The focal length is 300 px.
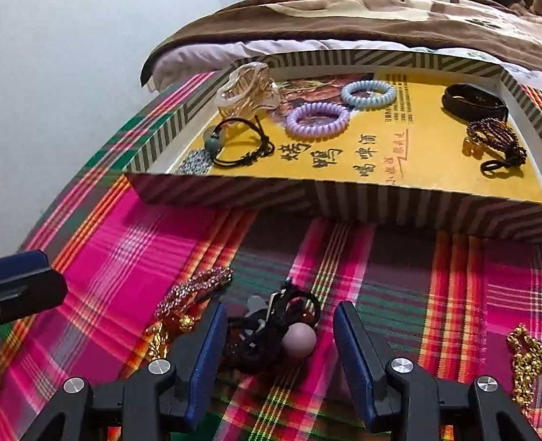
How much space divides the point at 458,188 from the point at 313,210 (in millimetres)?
99

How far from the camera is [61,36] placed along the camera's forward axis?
0.874m

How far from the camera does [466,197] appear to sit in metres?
0.123

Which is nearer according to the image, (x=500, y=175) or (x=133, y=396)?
(x=133, y=396)

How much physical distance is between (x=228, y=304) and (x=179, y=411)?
9.2 centimetres

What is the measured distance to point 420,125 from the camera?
216 millimetres

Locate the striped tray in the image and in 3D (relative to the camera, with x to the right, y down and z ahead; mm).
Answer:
(377, 213), at (58, -4, 156)

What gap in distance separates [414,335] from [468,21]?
44.48 inches

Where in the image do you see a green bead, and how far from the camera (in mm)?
[213,144], 246 mm

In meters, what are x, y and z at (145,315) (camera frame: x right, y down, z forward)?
(-0.076, 0.056, 0.160)

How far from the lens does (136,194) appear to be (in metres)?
0.248

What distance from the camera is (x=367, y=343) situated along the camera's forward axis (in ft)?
0.282

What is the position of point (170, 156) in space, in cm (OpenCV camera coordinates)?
(-9.2, -6.0, 25.9)

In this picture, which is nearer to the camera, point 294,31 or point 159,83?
point 294,31

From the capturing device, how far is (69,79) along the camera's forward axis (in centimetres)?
99.6

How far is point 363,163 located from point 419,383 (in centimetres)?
15.9

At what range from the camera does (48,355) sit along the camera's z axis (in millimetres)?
151

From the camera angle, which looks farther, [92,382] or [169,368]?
[92,382]

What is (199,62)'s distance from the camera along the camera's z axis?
0.694 m
